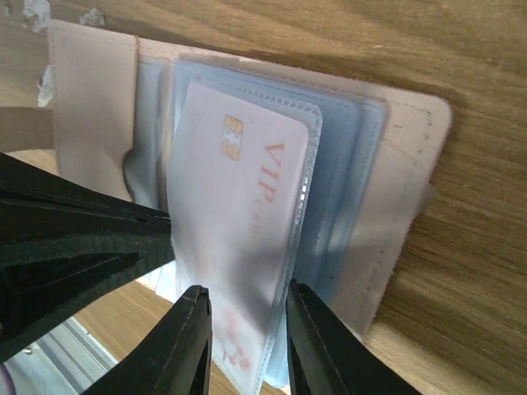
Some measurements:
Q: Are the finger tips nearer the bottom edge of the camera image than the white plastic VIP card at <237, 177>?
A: yes
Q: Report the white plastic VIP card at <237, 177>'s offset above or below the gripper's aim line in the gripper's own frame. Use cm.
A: up: 3.2 centimeters
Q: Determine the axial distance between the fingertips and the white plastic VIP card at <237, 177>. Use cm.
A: 1.5 centimeters
